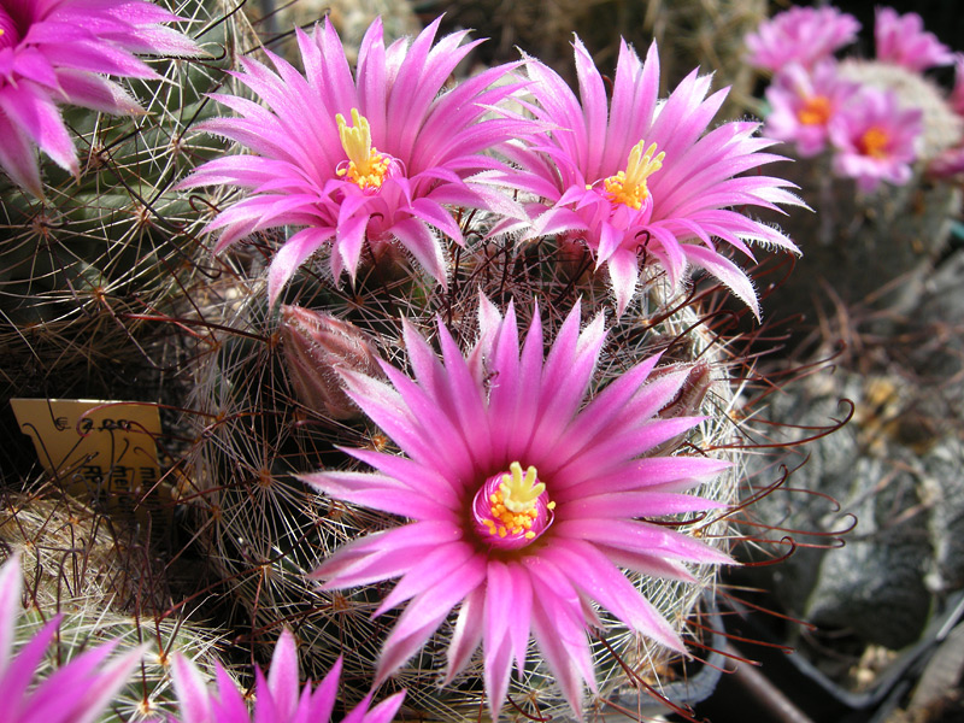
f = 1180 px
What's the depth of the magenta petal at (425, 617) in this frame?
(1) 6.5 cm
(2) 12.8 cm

(2)

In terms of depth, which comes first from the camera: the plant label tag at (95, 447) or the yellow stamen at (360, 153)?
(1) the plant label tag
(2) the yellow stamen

(2)

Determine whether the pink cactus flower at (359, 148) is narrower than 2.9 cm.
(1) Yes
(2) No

(2)

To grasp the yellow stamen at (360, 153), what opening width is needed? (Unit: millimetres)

6 mm.

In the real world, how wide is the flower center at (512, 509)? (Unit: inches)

0.4 in.

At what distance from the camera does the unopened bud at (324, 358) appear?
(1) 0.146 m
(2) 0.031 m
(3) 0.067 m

(1)

